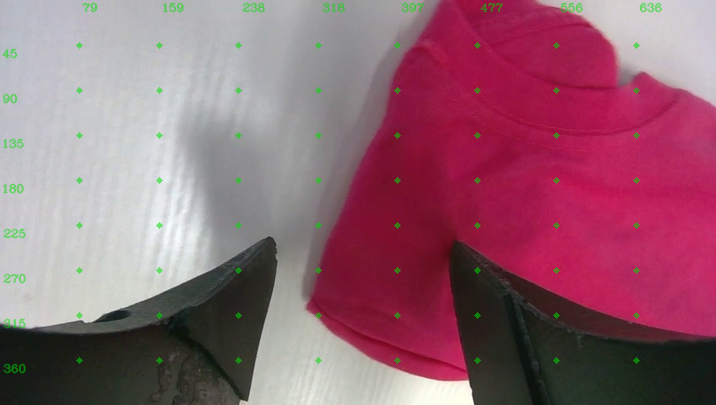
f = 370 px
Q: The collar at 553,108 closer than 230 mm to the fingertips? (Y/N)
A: Y.
